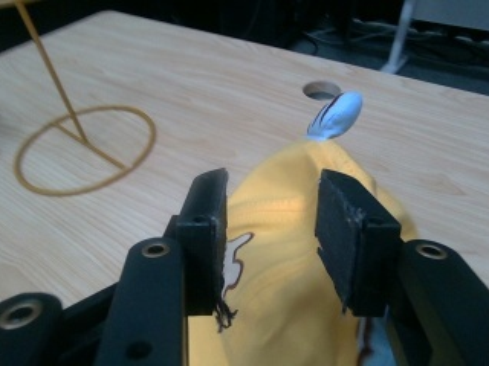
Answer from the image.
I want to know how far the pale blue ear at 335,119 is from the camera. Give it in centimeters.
18cm.
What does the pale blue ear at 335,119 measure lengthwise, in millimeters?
35mm.
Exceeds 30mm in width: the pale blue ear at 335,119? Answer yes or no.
No.
